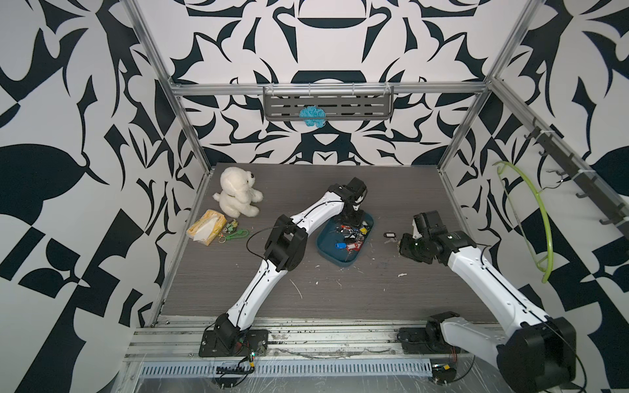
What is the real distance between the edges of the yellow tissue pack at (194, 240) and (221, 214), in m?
0.139
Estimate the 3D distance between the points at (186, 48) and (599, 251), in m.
1.305
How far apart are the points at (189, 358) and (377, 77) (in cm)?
111.9
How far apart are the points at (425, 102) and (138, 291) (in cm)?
124.2
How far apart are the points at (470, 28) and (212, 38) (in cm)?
98.1
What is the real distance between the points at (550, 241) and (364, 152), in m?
0.753
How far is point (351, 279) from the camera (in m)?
0.883
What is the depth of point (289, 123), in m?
1.082
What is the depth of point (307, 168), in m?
1.245
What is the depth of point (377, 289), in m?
0.863
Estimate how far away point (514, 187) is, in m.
0.832
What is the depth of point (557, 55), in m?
0.691
